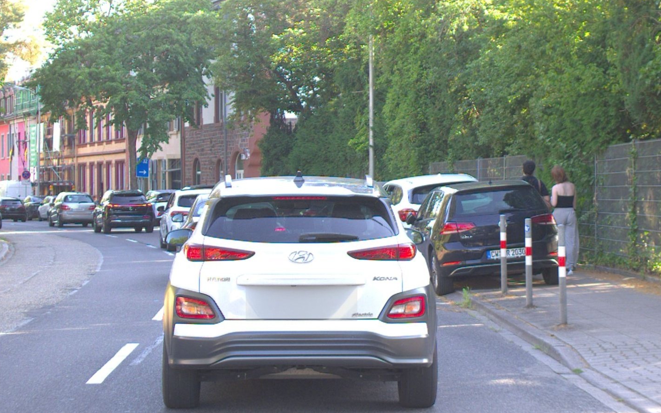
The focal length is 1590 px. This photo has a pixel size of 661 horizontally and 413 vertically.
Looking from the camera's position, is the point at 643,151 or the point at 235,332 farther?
the point at 643,151

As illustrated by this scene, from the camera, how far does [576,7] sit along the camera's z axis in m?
26.1

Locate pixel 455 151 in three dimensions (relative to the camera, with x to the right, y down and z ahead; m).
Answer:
(3.08, -1.34, 39.19)

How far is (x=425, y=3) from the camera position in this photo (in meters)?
37.0

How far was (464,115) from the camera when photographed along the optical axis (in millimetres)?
37270

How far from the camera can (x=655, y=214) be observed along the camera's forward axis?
22315 mm

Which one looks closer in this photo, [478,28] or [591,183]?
[591,183]

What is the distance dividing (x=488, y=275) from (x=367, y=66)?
3126 cm

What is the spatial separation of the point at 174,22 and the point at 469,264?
52.8m

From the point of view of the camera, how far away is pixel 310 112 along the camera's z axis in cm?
6190

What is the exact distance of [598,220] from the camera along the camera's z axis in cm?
2557

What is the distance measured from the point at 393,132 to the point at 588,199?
20.6 meters

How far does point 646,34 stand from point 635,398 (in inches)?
443

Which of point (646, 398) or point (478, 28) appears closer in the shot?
point (646, 398)

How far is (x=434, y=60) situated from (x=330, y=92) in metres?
19.8

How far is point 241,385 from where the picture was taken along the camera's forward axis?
10.1 m

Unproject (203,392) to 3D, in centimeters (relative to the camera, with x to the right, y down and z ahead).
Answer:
(-80, 116, 995)

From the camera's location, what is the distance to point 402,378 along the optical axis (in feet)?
31.7

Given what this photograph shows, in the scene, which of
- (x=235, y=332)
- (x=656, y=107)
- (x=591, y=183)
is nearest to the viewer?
(x=235, y=332)

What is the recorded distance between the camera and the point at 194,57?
2810 inches

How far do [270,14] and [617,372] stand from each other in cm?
4661

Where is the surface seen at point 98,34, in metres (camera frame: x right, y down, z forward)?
(-10.86, -7.98, 74.34)

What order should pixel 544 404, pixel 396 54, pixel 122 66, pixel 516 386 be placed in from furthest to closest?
pixel 122 66, pixel 396 54, pixel 516 386, pixel 544 404
